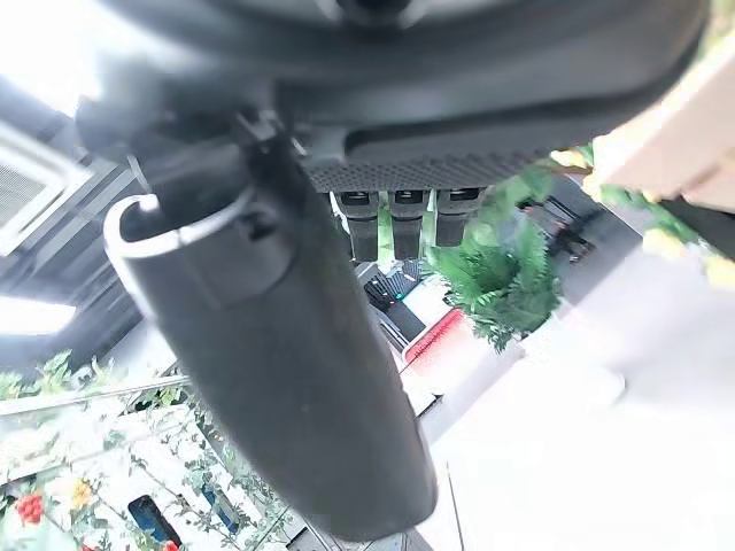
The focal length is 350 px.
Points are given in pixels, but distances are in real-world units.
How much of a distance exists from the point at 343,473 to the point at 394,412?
17mm

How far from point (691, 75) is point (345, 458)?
0.878 feet

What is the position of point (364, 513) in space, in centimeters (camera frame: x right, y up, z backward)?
(0.0, -5.6, -8.3)

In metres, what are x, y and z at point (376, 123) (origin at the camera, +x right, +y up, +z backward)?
(0.002, 0.023, -0.050)

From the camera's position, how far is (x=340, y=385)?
0.223 feet

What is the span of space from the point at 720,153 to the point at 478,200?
209 mm

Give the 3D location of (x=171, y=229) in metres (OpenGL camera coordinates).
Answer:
(-0.030, 0.009, -0.054)

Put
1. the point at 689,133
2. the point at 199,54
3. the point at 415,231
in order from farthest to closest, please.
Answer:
the point at 689,133
the point at 415,231
the point at 199,54

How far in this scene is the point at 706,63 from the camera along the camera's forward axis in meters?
0.18

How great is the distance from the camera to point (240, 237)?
5.0 cm

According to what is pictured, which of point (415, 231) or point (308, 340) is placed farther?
point (415, 231)

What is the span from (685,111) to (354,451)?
0.26 meters

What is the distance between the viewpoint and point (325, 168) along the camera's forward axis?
6.7 centimetres

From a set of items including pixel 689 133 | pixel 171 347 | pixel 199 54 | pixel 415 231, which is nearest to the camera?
pixel 199 54

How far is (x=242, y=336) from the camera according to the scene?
0.06 m

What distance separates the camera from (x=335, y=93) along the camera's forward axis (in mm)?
45

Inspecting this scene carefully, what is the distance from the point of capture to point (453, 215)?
13.9cm

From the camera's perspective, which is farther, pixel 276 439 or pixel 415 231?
pixel 415 231

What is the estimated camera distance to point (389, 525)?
0.290 ft

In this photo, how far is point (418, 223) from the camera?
150 millimetres

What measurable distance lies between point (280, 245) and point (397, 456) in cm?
5.9

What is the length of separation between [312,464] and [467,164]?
0.07 m

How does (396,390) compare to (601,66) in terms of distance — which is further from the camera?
(396,390)
